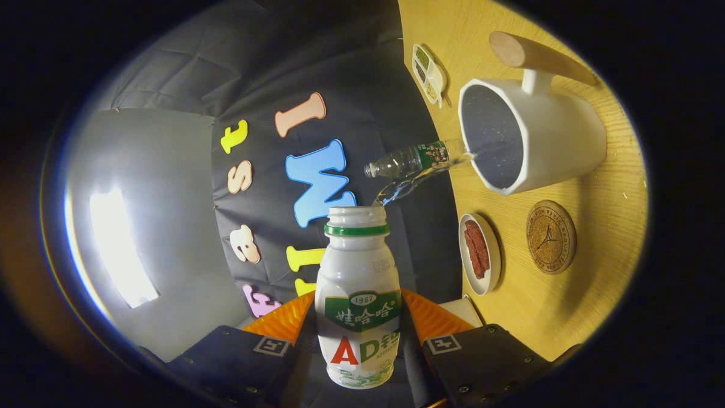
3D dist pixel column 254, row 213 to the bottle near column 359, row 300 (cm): 101.0
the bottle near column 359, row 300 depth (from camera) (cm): 9.3
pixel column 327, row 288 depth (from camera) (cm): 10.0
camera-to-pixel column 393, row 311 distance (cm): 10.1
